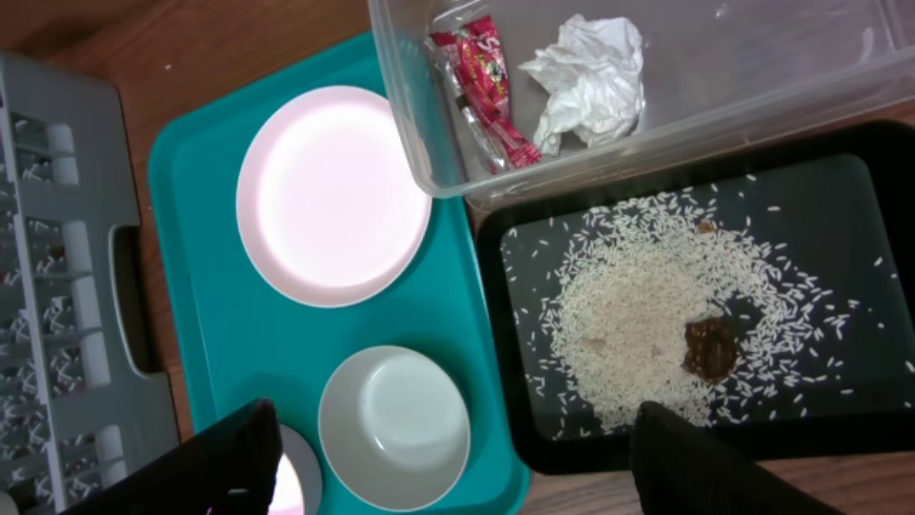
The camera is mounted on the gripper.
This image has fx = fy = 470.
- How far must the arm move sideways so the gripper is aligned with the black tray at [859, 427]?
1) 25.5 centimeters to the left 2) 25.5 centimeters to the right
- 2
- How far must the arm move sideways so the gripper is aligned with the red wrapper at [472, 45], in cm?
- 1.2 centimeters to the right
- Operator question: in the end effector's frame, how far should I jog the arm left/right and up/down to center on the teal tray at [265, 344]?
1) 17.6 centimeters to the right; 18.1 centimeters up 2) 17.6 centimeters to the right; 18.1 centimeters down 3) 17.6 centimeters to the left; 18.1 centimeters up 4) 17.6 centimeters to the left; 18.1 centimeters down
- 4
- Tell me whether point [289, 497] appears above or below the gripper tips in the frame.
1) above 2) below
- 2
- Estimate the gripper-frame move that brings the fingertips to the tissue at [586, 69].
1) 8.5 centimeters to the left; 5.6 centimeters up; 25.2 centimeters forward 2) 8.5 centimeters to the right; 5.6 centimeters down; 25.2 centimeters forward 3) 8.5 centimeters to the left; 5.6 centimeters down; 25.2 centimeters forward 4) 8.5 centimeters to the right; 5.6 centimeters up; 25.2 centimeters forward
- 4
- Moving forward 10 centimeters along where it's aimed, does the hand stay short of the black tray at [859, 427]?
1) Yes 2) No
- 1
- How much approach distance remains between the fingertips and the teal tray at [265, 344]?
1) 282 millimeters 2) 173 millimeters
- 1
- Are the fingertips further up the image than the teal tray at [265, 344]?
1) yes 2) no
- 2
